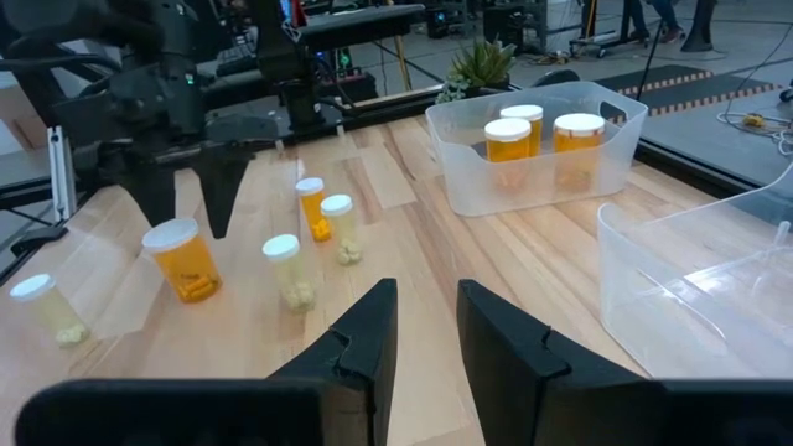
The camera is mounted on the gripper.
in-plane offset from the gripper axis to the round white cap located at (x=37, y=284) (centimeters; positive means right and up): (-28.2, -9.3)
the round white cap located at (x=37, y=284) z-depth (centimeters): 30.0
